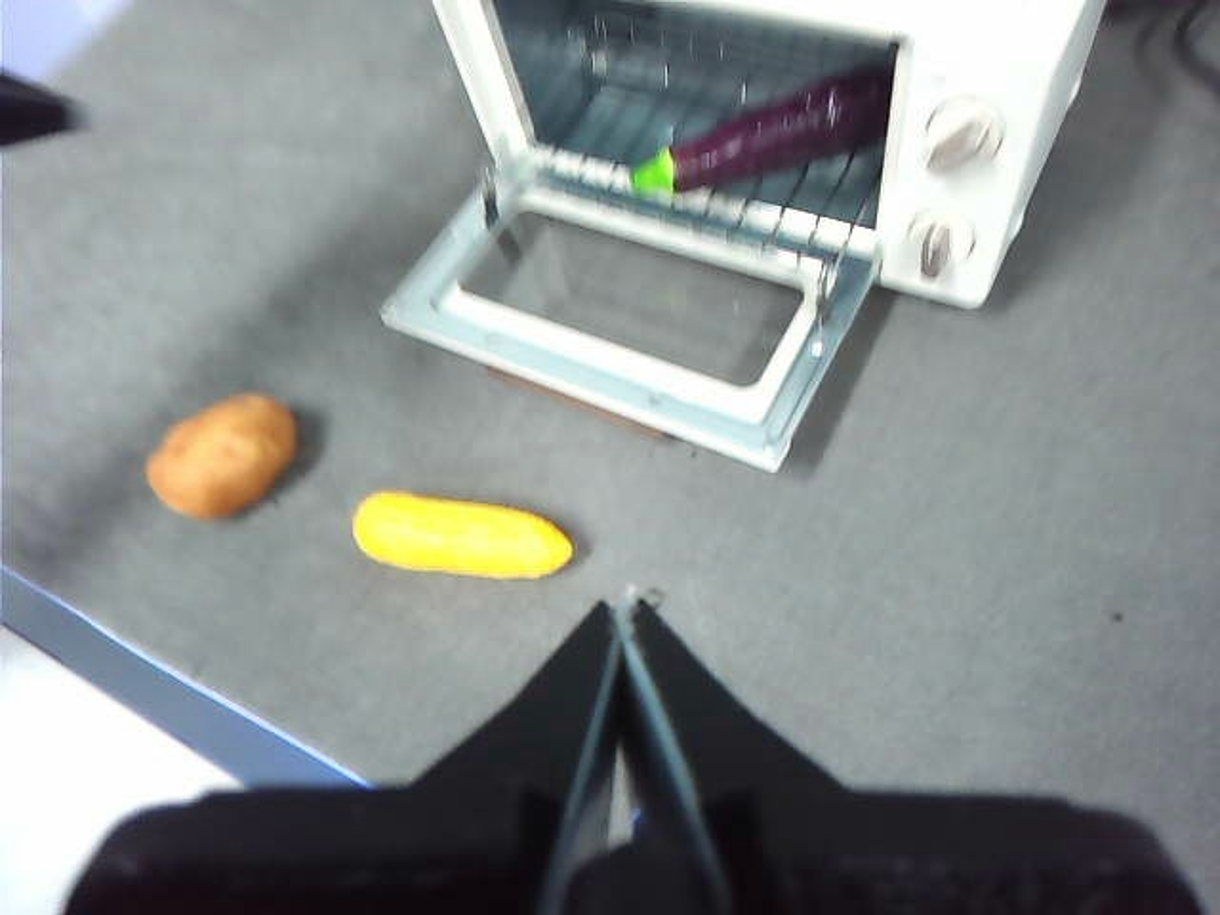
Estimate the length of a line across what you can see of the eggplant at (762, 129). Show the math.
Actual size ≈ 3.5 cm
Edges: (755, 109), (775, 168)
Apparent size = √((775 - 755)² + (168 - 109)²) = 62 px
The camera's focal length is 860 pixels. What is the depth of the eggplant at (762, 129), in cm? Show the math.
Depth = focal length · actual size / apparent size = 860 · 3.5 / 62 = 48.5 cm
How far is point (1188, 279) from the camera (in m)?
0.55
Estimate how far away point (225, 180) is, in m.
0.74
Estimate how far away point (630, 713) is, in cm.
10.9
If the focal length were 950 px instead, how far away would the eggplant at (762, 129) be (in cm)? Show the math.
Depth = focal length · actual size / apparent size = 950 · 3.5 / 62 = 53.6 cm
